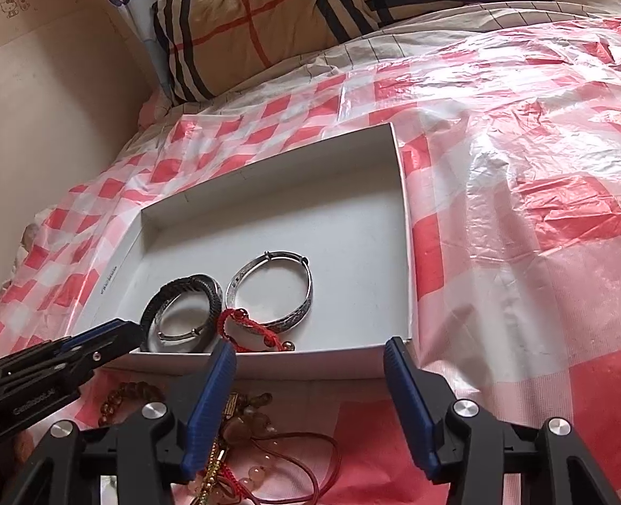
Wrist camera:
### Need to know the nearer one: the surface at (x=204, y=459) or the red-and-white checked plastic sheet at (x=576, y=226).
surface at (x=204, y=459)

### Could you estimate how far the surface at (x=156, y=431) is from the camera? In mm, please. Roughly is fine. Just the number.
66

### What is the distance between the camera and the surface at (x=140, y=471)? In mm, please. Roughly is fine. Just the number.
51

